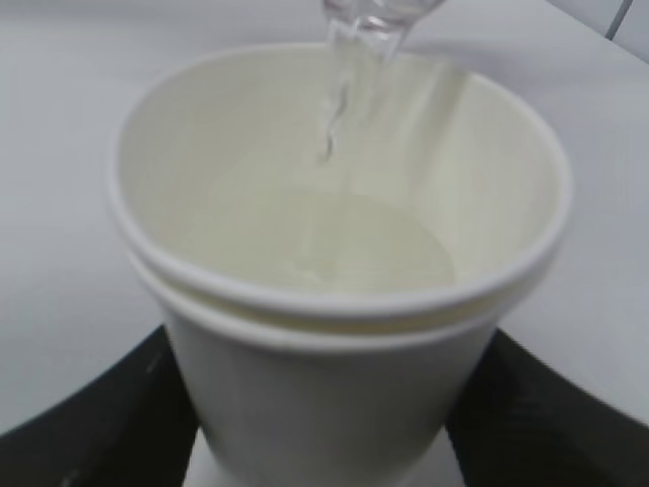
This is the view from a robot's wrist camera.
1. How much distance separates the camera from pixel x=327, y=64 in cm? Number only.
10.8
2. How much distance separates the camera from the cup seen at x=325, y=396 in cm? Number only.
6.9
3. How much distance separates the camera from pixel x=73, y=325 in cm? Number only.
15.8
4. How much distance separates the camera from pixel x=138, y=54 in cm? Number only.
30.6
